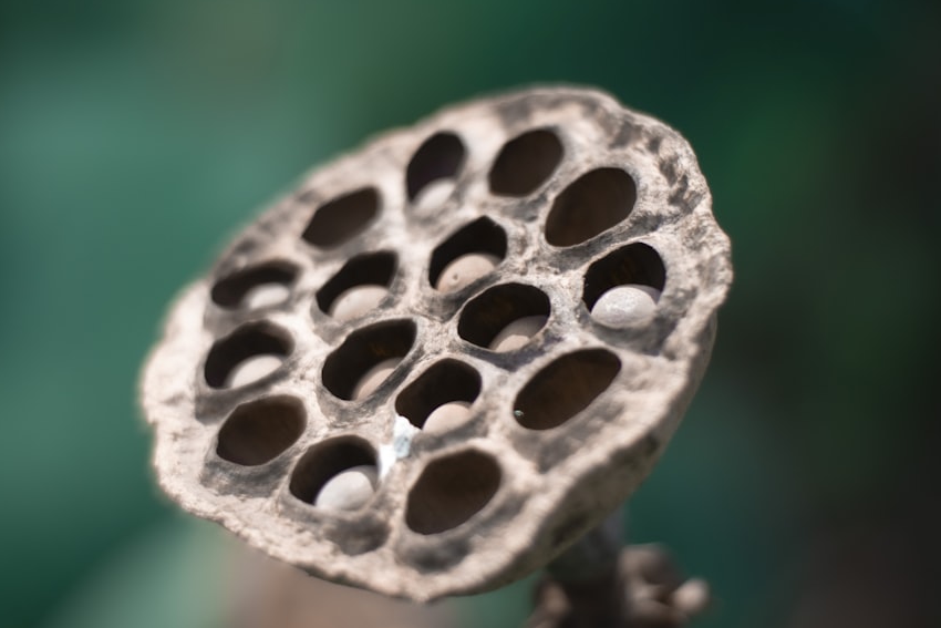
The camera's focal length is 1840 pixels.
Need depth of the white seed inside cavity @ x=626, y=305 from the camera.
0.285 metres
